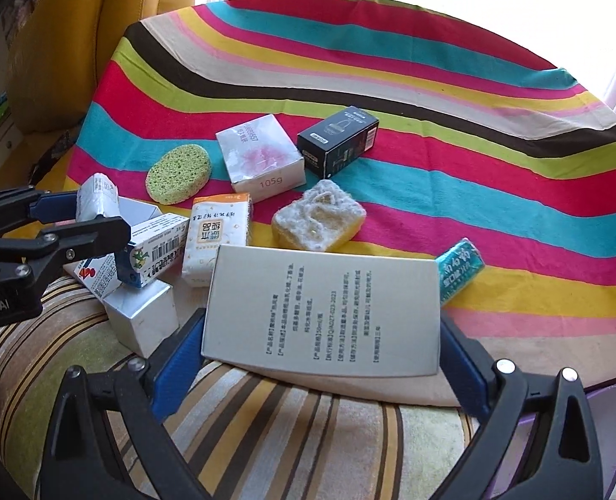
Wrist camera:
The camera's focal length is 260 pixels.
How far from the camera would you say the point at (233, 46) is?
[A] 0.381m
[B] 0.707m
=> A
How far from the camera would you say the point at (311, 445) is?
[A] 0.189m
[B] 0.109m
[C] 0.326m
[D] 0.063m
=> B
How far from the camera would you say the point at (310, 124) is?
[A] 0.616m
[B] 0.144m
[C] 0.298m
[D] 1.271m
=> C
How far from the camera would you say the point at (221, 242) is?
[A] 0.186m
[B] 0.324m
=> A
